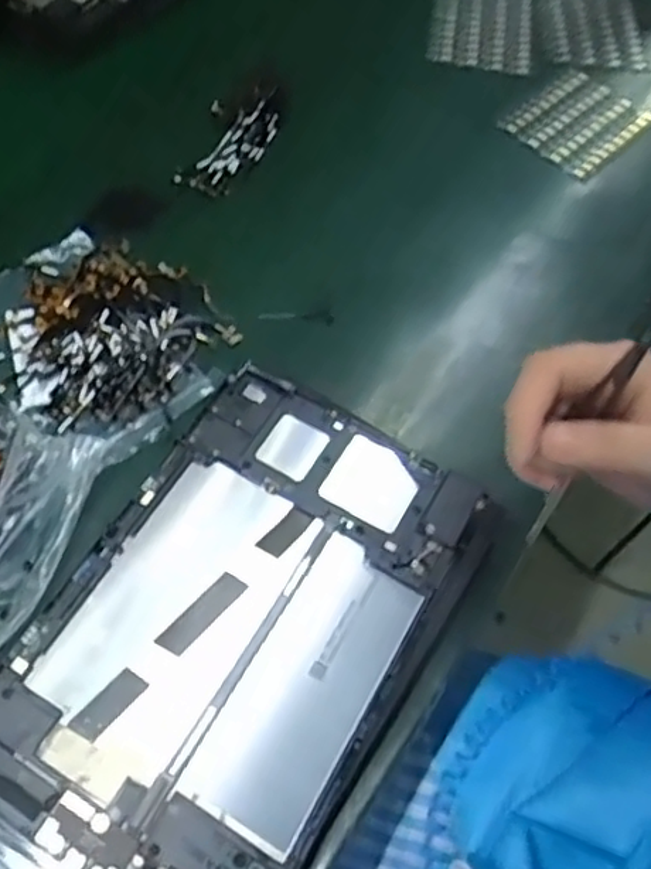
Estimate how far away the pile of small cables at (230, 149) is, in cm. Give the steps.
Edges: (260, 88), (204, 195)
Physical size: about 8.4 cm
Apparent size = sqrt((260 - 204)^2 + (195 - 88)^2) = 121 px
Focal length: about 800 px
Distance = focal length * physical size / apparent size = 800 * 8.4 / 121 = 55.5 cm
